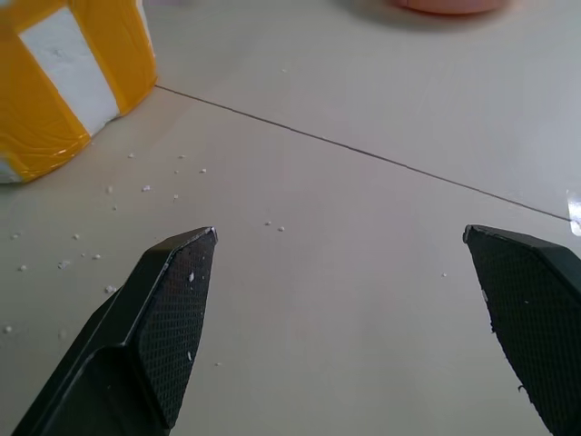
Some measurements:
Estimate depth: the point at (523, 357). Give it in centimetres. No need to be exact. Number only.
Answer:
7
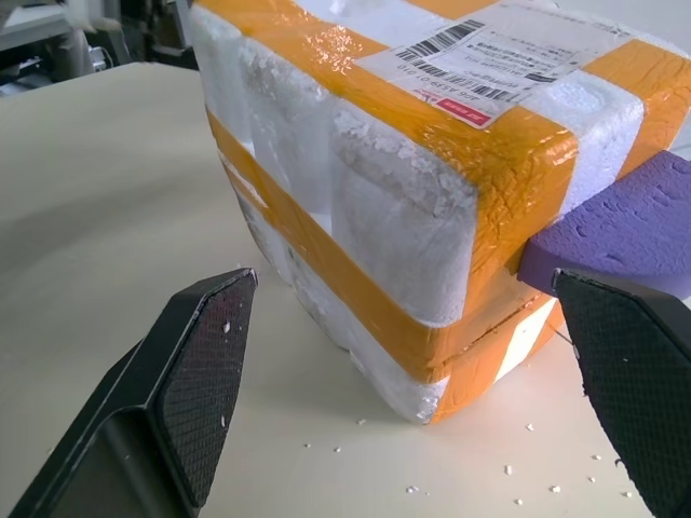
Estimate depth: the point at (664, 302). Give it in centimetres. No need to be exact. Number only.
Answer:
7
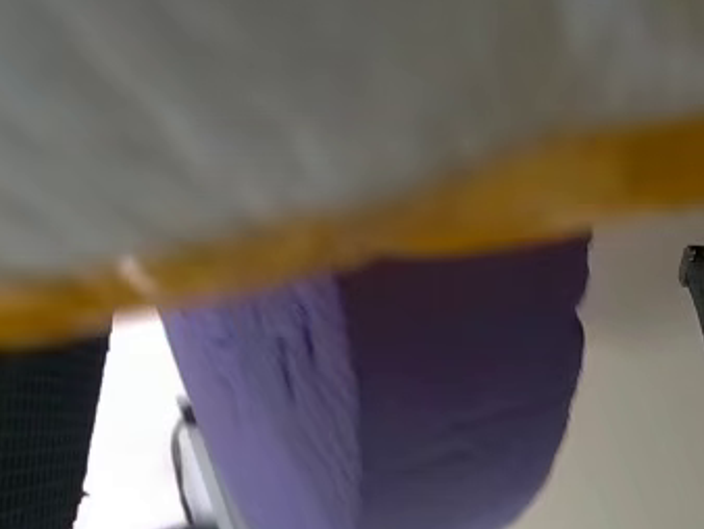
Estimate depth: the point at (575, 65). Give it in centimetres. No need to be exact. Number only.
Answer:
6
